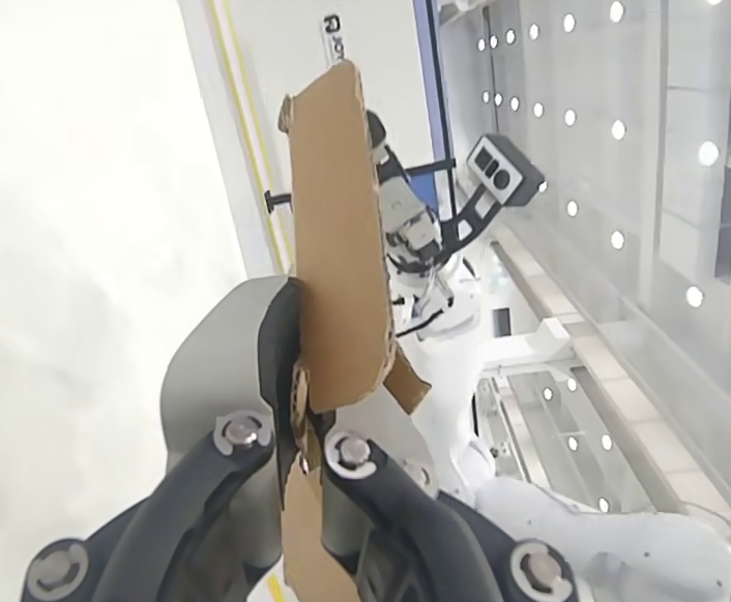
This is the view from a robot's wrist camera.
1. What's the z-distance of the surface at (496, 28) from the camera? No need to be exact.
About 683 cm
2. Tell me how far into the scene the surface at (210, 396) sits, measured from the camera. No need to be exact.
About 10 cm
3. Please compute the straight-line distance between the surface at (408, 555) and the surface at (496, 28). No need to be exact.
About 786 cm
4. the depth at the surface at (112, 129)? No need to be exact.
About 41 cm
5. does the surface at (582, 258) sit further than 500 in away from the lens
No
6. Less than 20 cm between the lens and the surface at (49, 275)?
No
